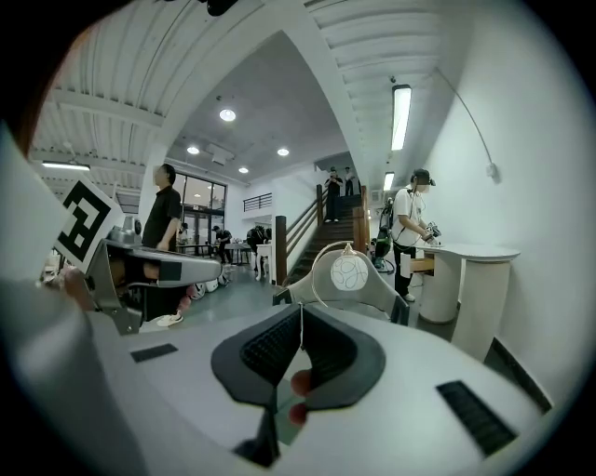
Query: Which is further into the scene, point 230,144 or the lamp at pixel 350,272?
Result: point 230,144
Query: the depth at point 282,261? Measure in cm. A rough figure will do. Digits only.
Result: 246
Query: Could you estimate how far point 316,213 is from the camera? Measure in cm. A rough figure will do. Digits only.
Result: 411
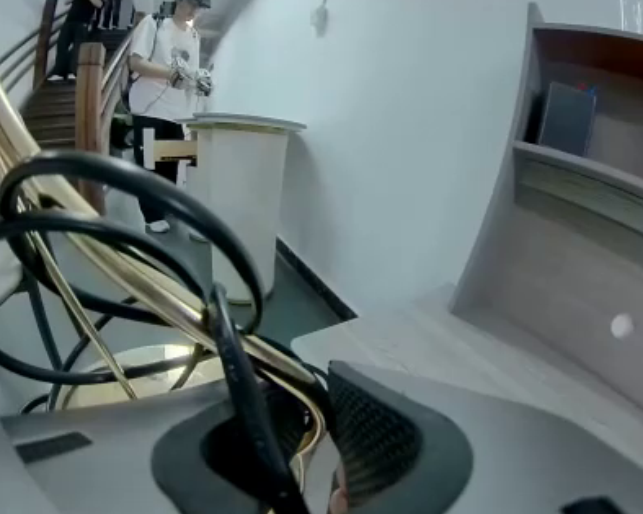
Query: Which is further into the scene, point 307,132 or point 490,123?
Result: point 307,132
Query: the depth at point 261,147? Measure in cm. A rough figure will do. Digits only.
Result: 77
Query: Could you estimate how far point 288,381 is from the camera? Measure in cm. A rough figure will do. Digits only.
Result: 10
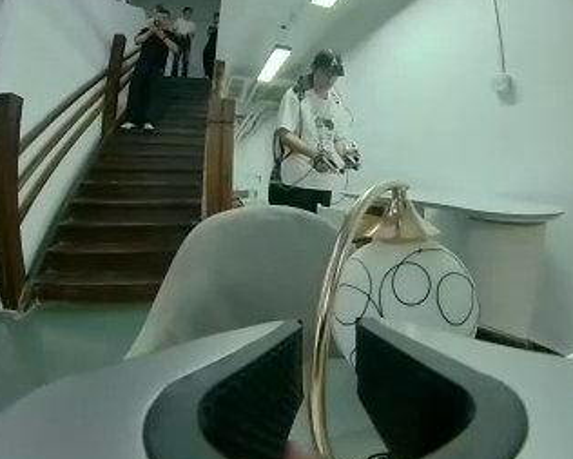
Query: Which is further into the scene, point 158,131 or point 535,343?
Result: point 158,131
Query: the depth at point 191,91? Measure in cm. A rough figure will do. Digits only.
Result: 387
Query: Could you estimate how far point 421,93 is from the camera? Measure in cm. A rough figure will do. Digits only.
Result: 151
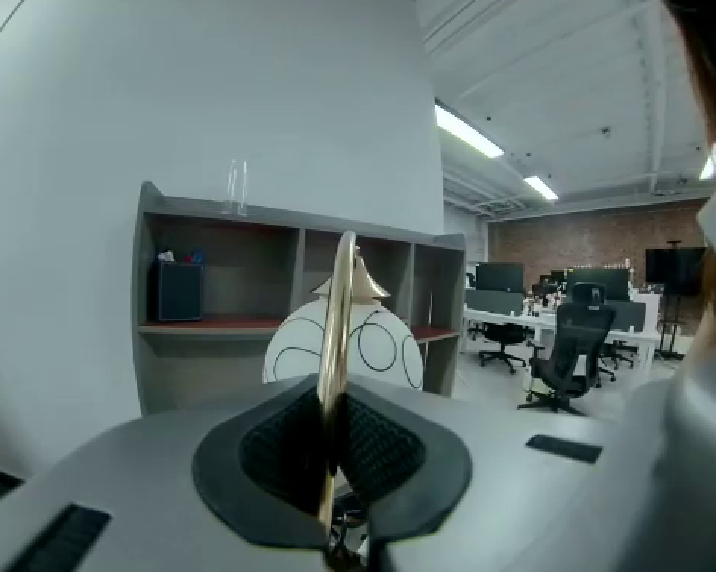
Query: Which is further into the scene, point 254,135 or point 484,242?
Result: point 484,242
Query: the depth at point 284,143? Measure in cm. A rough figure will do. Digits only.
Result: 53
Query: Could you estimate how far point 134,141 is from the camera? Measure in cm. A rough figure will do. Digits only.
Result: 33
